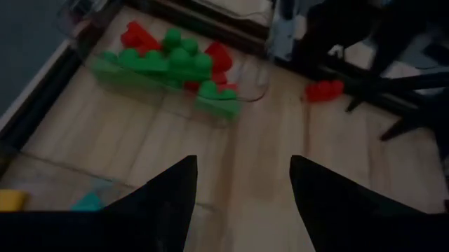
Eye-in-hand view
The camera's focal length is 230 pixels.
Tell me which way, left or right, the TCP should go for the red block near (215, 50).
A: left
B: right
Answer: A
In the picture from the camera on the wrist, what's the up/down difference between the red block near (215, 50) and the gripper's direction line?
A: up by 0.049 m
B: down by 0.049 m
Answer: A
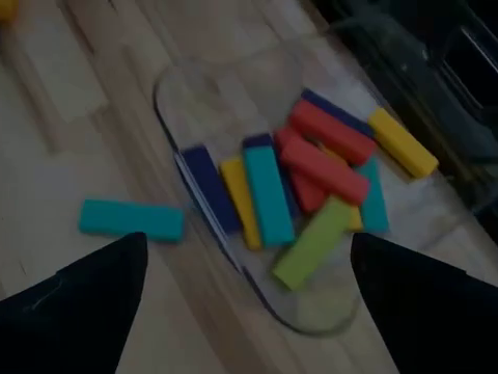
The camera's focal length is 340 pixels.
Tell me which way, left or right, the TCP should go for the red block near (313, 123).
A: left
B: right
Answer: B
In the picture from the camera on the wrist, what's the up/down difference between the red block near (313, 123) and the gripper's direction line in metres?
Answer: Up by 0.007 m
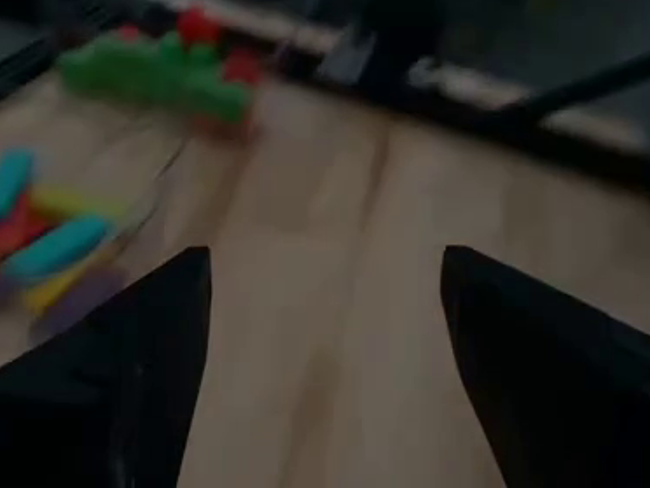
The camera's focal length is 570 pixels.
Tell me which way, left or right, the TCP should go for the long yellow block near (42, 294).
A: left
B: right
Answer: A
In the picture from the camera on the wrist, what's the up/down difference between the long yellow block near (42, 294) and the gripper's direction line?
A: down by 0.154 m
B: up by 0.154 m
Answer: A
